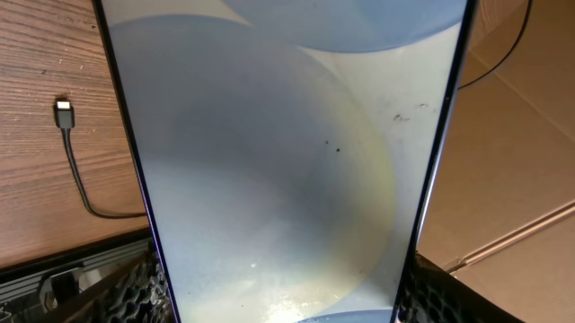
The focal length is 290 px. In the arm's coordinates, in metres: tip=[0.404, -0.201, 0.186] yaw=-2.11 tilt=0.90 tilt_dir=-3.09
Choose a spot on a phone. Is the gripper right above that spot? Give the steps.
Phone: at (286, 95)
Spot straight below the gripper: (285, 264)
Gap right in the image ~ 0.019 m
Gap up in the image ~ 0.046 m
Image right, in the arm's axes = (cos(yaw), sin(yaw)) = (cos(-2.11), sin(-2.11)) = (-0.513, -0.858)
Image up, in the arm's axes = (-sin(yaw), cos(yaw)) = (0.858, -0.513)
Move = gap right * image right + gap up * image up = 0.019 * (-0.513, -0.858) + 0.046 * (0.858, -0.513) = (0.030, -0.040) m
Target = tip + move = (0.404, -0.201) + (0.030, -0.040) = (0.434, -0.241) m
Distance to move = sqrt(0.030**2 + (-0.040)**2) = 0.050 m
Lined up (within 0.02 m)? 0.050 >= 0.02, so no
